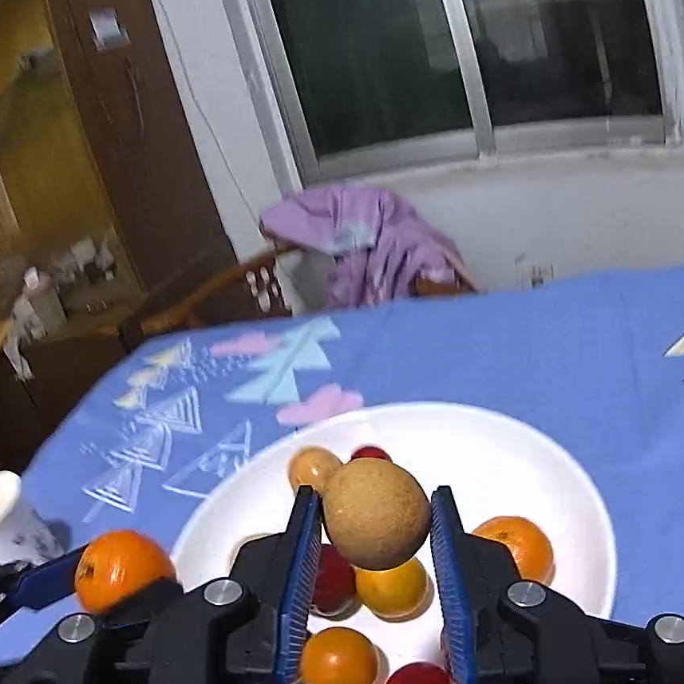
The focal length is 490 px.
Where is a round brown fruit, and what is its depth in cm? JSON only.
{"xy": [375, 504], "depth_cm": 11.5}
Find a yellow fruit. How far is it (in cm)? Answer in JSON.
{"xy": [393, 594], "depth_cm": 23.1}
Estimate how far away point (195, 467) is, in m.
0.41
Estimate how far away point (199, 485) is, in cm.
38.9
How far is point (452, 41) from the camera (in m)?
1.09
